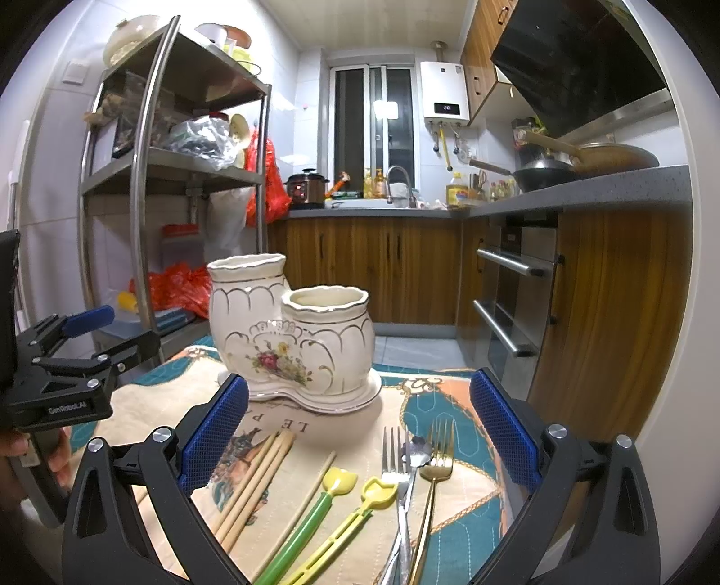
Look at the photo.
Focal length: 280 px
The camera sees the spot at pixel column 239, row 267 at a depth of twenty-three centimetres.
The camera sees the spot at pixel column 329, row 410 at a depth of twenty-four centimetres.
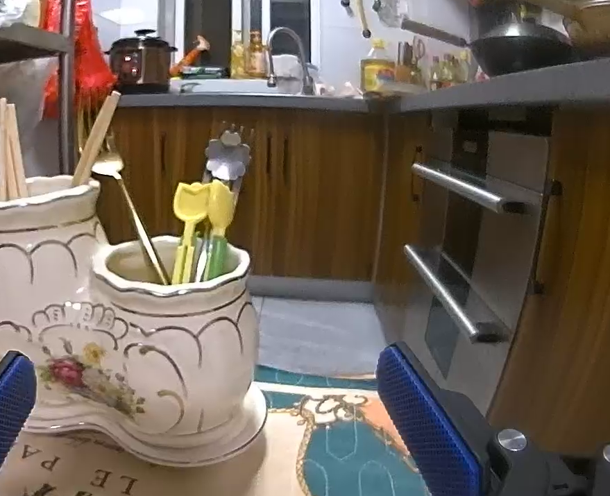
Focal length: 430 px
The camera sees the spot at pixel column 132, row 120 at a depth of one hundred fifty centimetres.
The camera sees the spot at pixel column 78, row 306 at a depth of nineteen centimetres.
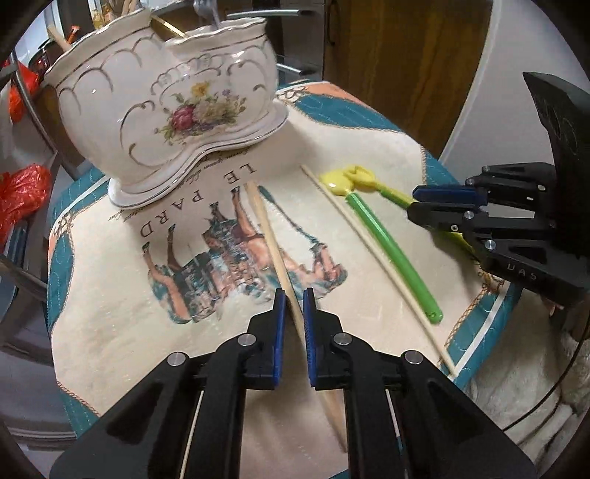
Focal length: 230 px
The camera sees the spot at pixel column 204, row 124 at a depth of fifteen centimetres.
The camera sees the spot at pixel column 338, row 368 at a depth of seven centimetres.
